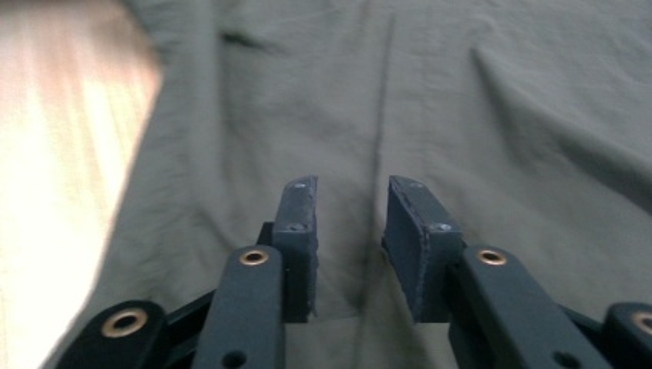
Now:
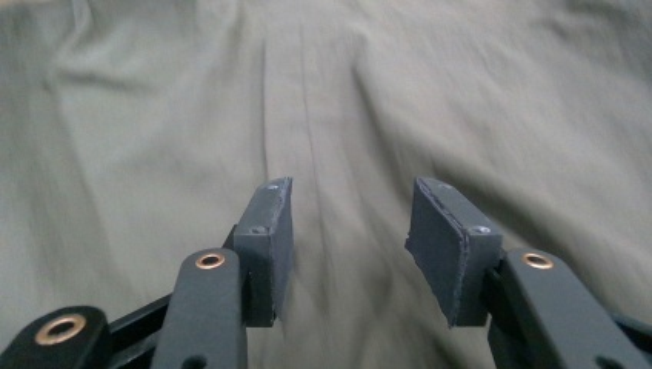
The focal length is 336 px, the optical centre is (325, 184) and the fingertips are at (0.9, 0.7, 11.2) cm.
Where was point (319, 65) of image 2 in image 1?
[442, 43]
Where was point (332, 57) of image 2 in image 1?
[456, 36]
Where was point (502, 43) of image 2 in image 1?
[638, 35]
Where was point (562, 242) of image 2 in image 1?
out of view
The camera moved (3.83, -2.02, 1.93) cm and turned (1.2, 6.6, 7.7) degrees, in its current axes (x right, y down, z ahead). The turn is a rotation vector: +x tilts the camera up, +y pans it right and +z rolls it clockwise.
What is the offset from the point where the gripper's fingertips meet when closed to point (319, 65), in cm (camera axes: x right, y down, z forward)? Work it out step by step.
In image 1: (442, 43)
Lens distortion: small
Corrected for the turn = (442, 43) rotated by (-1.2, -6.6, -7.7) degrees = (381, 44)
Disparity in x = 381 - 319 = 62 px
Pixels from centre = 381 - 325 = 56 px
Depth = (focal length * move right - pixels from centre * move ahead) / disparity = (336 * 3.83 - 56 * 1.93) / 62 = (1286.88 - 108.08) / 62 = 1178.8 / 62 = 19.0 cm
Right of the camera = (x - centre x) * depth / focal length = (319 - 325) * 19.0 / 336 = -0.3 cm
Down from the camera = (y - centre y) * depth / focal length = (65 - 184) * 19.0 / 336 = -6.7 cm
Offset = (right, down, depth) - fingertips = (-0.3, -6.7, 19.0) - (0.9, 0.7, 11.2) = (-1.2, -7.4, 7.8) cm
Is that point where the fingertips would close? no
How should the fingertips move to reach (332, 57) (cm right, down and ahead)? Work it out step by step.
In image 1: (456, 36)
Lens distortion: small
Corrected for the turn = (456, 36) rotated by (-1.2, -6.6, -7.7) degrees = (393, 36)
Disparity in x = 393 - 332 = 61 px
Pixels from centre = 393 - 325 = 68 px
Depth = (focal length * move right - pixels from centre * move ahead) / disparity = (336 * 3.83 - 68 * 1.93) / 61 = (1286.88 - 131.24) / 61 = 1155.64 / 61 = 18.9 cm
Right of the camera = (x - centre x) * depth / focal length = (332 - 325) * 18.9 / 336 = 0.4 cm
Down from the camera = (y - centre y) * depth / focal length = (57 - 184) * 18.9 / 336 = -7.1 cm
Offset = (right, down, depth) - fingertips = (0.4, -7.1, 18.9) - (0.9, 0.7, 11.2) = (-0.5, -7.8, 7.7) cm
Is that point where the fingertips would close? no
